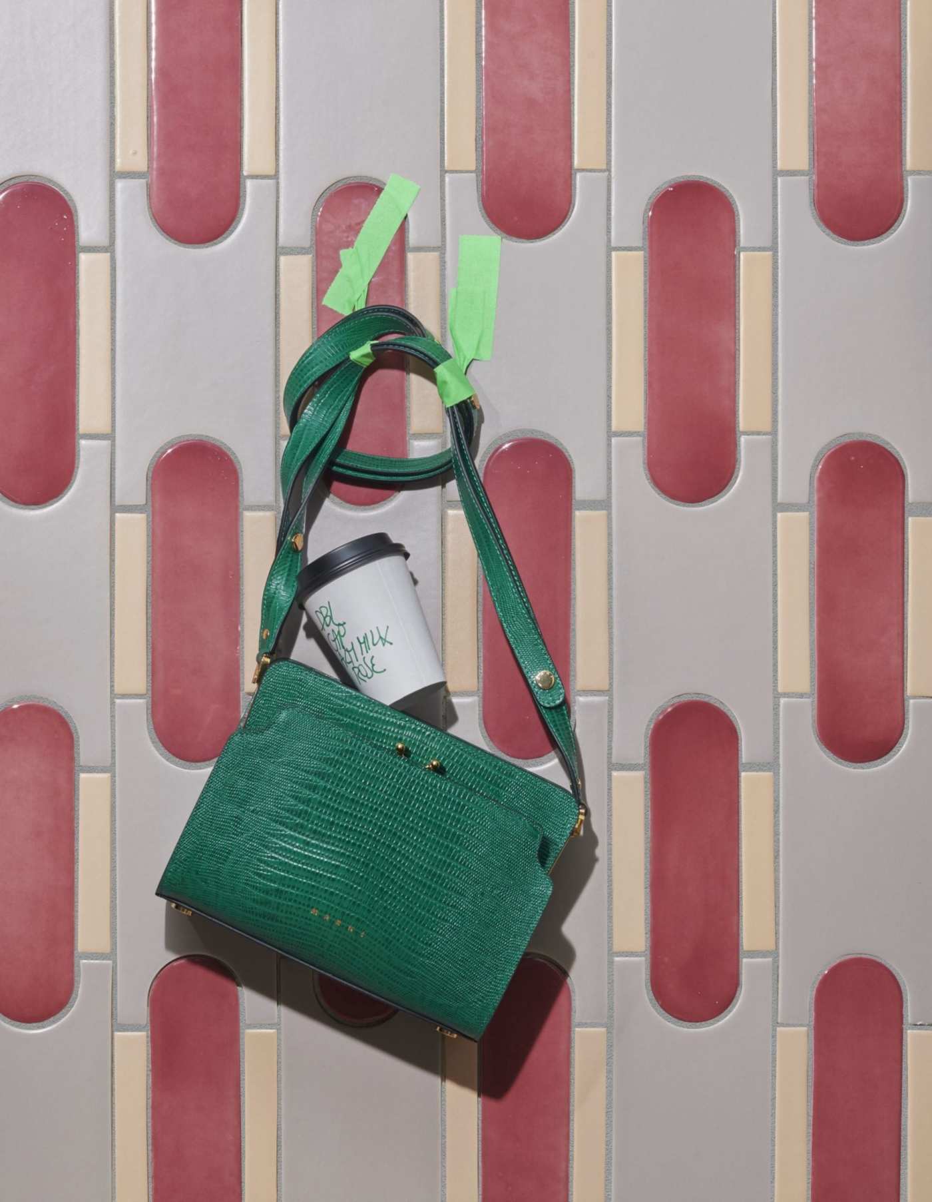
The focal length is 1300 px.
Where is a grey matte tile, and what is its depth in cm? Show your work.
Position in the image: (545, 329)
Opposite edges: (473, 176), (579, 498)
Span in pixels = sqrt((579 - 473)^2 + (498 - 176)^2) = 339 px
Actual span: about 25.7 cm
Distance from the camera = focal length * actual span / span in pixels = 1300 * 25.7 / 339 = 98.6 cm
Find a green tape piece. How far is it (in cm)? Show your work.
Position in the image: (370, 246)
Opposite edges: (337, 310), (406, 179)
Span in pixels = sqrt((406 - 337)^2 + (310 - 179)^2) = 148 px
Actual span: about 11.2 cm
Distance from the camera = focal length * actual span / span in pixels = 1300 * 11.2 / 148 = 98.4 cm
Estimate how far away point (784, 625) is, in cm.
99.6
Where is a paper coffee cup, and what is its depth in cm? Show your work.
Position in the image: (371, 618)
Opposite edges: (335, 547), (411, 696)
Span in pixels = sqrt((411 - 335)^2 + (696 - 547)^2) = 167 px
Actual span: about 11.9 cm
Distance from the camera = focal length * actual span / span in pixels = 1300 * 11.9 / 167 = 92.6 cm
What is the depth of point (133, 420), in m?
0.988
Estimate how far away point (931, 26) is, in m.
0.991
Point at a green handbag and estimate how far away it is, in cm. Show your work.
Position in the image: (373, 774)
Opposite edges: (361, 311), (391, 1003)
Span in pixels = sqrt((391 - 361)^2 + (1003 - 311)^2) = 693 px
Actual span: about 48.4 cm
Distance from the camera = focal length * actual span / span in pixels = 1300 * 48.4 / 693 = 90.8 cm
